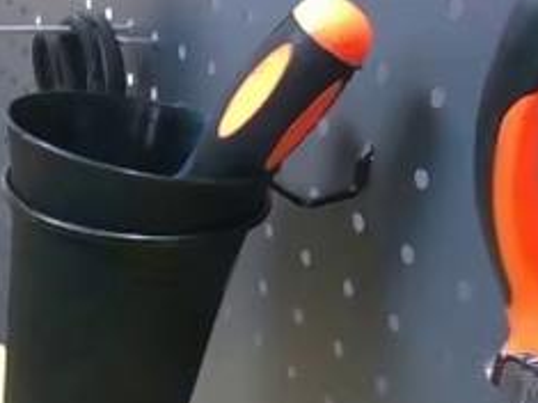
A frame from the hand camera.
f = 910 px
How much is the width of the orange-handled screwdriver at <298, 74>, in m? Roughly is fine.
0.02 m wide.
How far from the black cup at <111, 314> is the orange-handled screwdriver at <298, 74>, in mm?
roughly 84 mm
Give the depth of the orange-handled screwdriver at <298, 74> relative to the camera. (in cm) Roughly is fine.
24 cm, roughly.
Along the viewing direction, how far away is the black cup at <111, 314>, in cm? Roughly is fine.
Roughly 26 cm from the viewpoint.
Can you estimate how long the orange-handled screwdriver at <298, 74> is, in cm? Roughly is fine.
Around 6 cm long.
